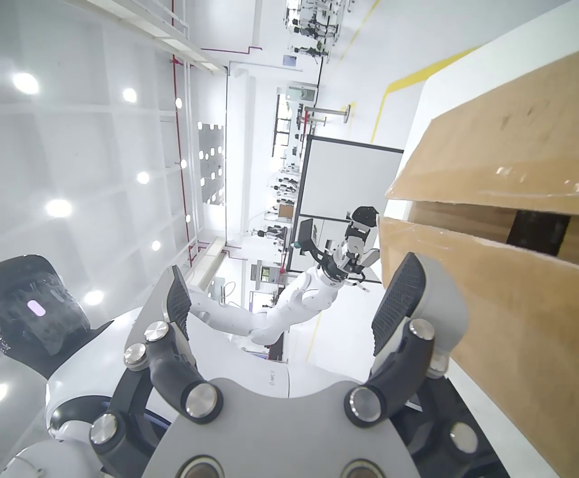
Query: Need the farther of pixel 65,457 and pixel 389,159 from the camera.
Result: pixel 389,159
Query: What's the camera's distance to pixel 454,132, in inches?
Result: 9.2 inches
Query: Is it pixel 87,340 or pixel 375,180 that's closer to the camera?
Result: pixel 87,340
